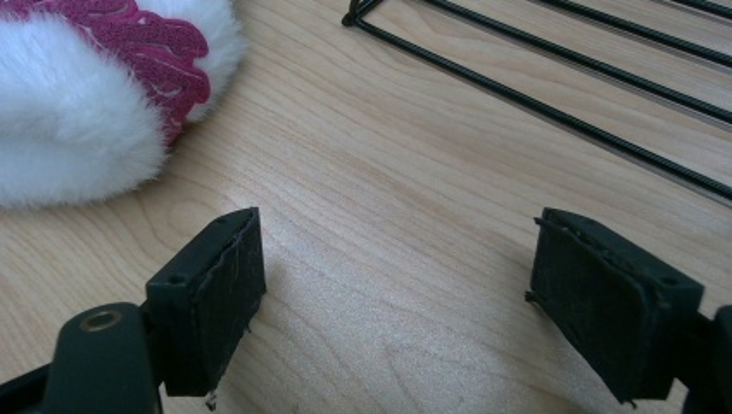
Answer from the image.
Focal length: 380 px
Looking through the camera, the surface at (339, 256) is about 10.8 centimeters away.
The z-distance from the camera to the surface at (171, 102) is 11.5 centimeters.
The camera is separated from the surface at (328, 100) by 13.7 centimeters.
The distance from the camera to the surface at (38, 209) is 11.6 centimeters.
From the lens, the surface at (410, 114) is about 13.3 centimeters away.
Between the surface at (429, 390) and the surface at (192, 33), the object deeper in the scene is the surface at (192, 33).
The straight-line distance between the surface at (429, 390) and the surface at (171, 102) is 11.0 centimeters.
